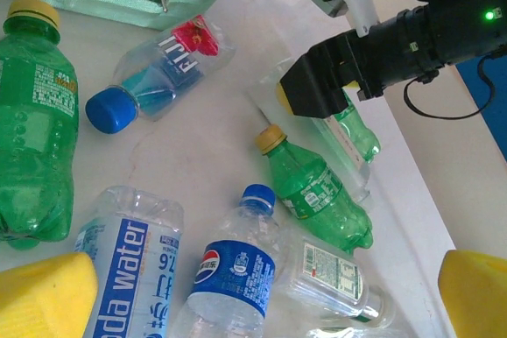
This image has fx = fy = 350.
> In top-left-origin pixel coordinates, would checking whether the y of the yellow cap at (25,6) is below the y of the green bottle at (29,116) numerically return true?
yes
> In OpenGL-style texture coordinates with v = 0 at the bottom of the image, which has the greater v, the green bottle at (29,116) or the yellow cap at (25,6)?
the yellow cap
